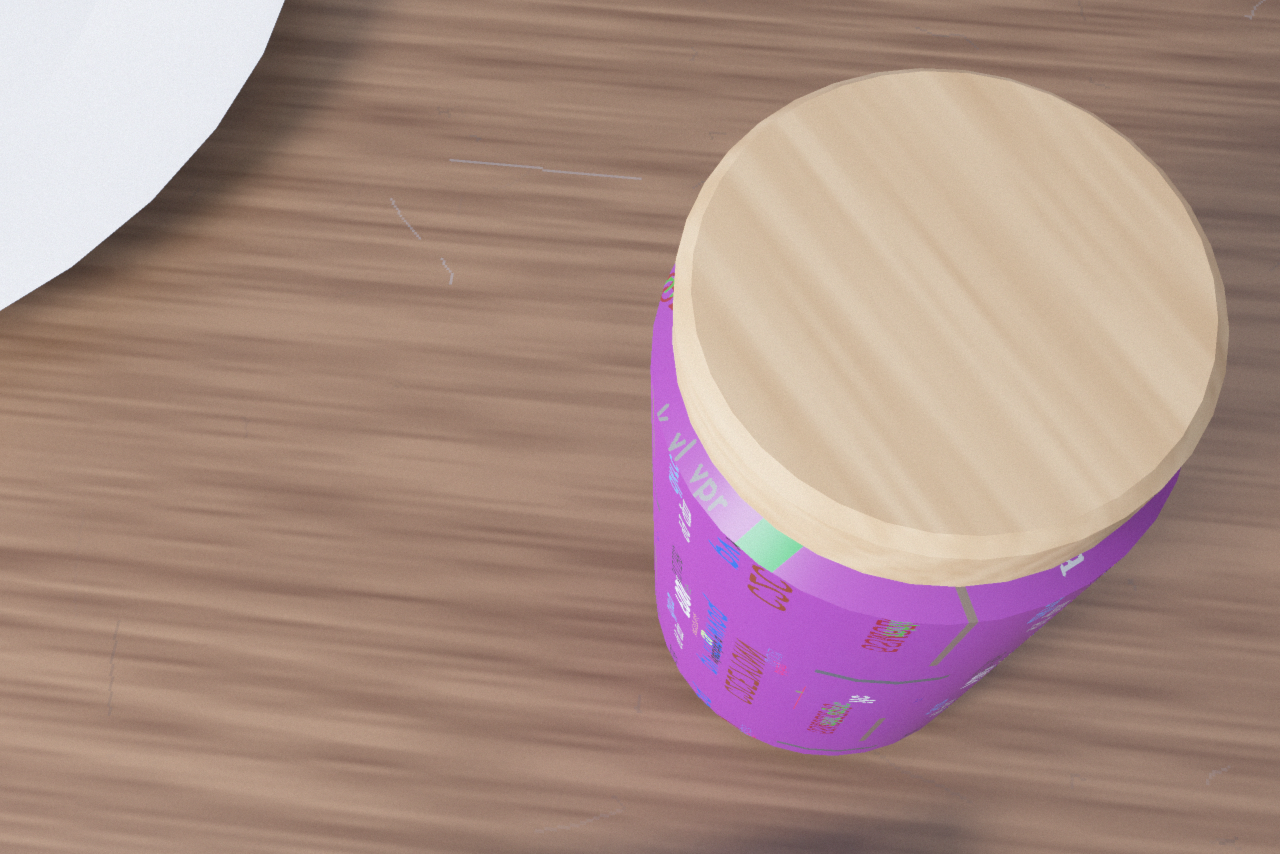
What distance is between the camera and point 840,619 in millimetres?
158

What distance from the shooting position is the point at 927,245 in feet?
0.490

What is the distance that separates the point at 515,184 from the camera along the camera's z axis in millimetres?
313

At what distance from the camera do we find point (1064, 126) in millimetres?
155

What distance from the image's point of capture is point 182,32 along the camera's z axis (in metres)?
0.316

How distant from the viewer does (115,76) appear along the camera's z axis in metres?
0.315

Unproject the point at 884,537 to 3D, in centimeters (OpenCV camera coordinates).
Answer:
(2.6, 1.2, 13.8)

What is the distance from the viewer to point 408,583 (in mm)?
276

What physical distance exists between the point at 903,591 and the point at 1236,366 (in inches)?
6.99

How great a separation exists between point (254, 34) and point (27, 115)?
0.061 metres

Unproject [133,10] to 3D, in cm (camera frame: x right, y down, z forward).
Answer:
(-12.7, -10.5, 32.4)

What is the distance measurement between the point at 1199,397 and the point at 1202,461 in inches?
6.10

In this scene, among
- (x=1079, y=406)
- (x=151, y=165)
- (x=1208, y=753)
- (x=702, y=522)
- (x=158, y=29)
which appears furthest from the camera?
(x=158, y=29)

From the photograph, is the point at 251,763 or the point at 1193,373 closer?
the point at 1193,373

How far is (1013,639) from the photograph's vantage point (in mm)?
174

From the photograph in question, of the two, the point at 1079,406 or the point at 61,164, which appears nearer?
the point at 1079,406

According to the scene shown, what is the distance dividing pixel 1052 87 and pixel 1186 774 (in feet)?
0.545
